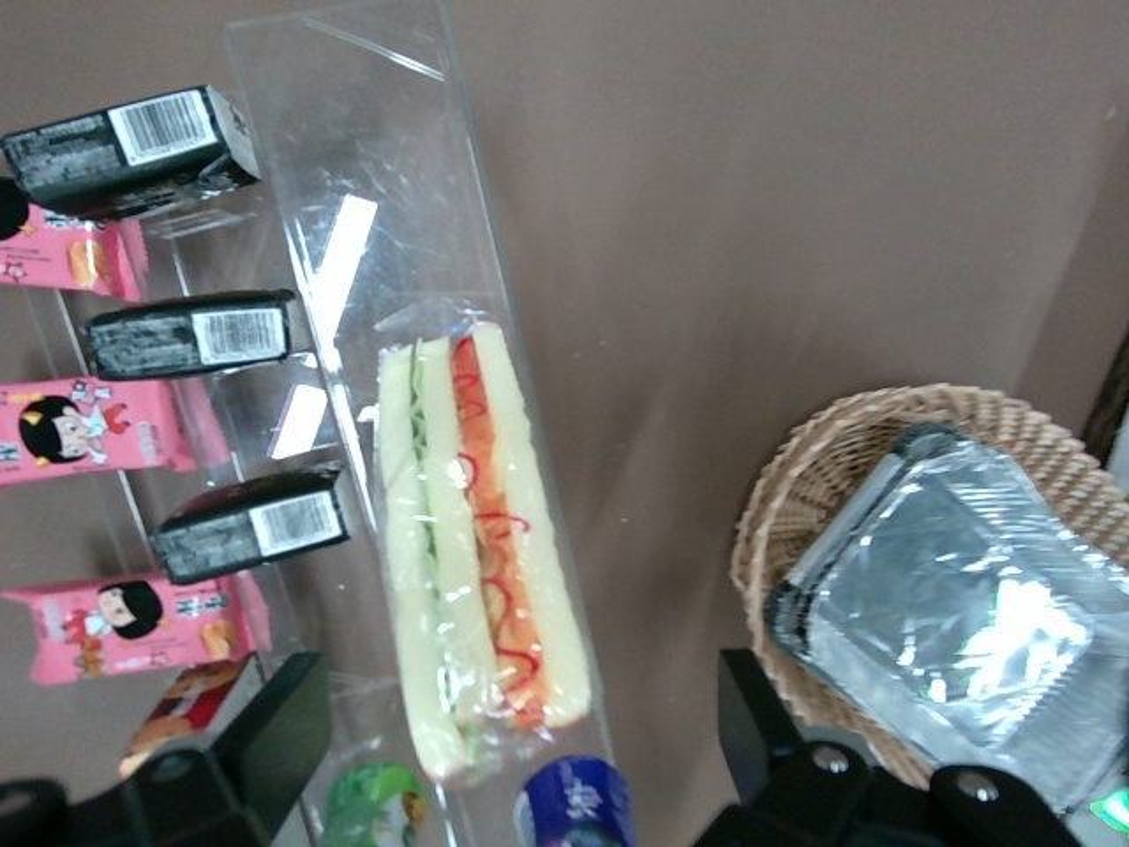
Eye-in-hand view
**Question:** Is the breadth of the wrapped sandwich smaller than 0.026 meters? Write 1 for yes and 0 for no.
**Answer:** 0

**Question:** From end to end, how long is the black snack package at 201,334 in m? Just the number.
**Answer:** 0.072

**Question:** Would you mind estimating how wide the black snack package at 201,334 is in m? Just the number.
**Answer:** 0.028

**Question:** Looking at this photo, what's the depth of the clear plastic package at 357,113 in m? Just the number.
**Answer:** 0.245

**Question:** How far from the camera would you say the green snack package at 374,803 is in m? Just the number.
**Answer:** 0.321

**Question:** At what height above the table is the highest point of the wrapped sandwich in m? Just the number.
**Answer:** 0.255

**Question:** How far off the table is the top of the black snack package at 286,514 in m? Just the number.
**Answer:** 0.143

